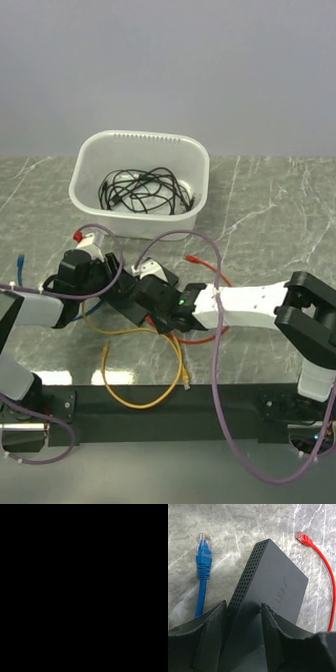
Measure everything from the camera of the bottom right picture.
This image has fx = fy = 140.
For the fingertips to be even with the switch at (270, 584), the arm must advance 0.026 metres.
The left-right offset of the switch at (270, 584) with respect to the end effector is 0.031 metres right.
